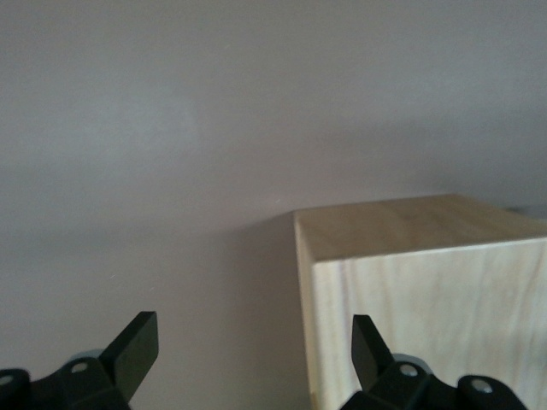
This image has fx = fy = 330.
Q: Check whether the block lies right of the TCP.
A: Yes
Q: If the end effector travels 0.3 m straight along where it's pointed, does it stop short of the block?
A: No
